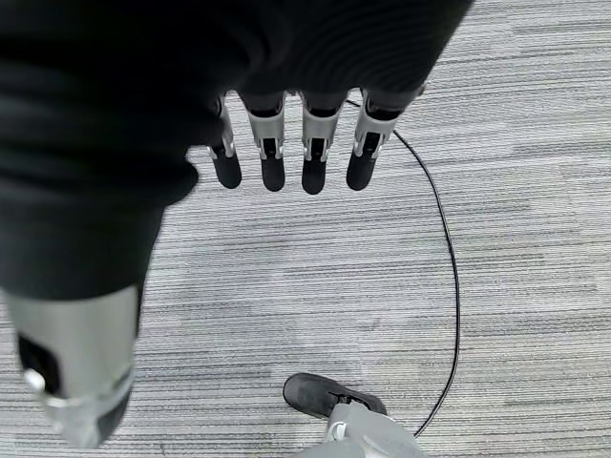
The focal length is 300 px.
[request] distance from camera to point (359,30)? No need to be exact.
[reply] approximately 0.07 meters
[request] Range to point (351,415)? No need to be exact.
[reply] approximately 0.33 meters
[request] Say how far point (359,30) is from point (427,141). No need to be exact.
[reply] approximately 0.64 meters
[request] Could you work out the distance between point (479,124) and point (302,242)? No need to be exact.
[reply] approximately 0.44 meters
